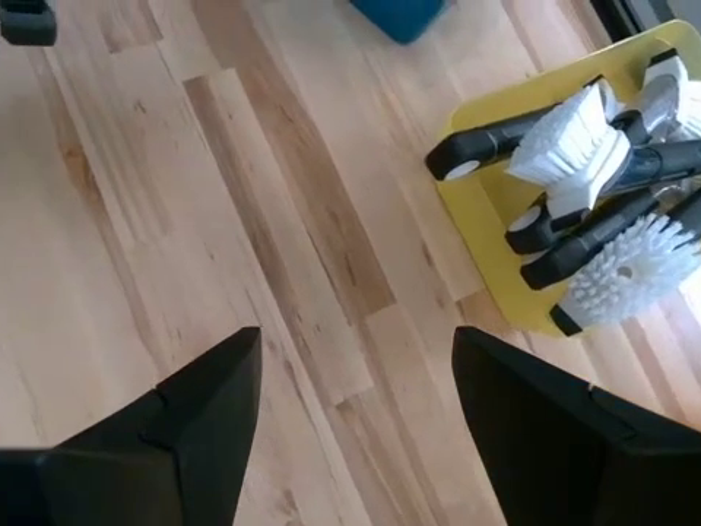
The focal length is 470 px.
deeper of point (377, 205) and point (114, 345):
point (377, 205)
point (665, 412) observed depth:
42 centimeters
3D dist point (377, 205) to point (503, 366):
31 centimeters
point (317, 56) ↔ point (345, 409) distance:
29 centimeters
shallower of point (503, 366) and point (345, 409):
point (503, 366)
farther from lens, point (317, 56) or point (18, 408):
point (317, 56)
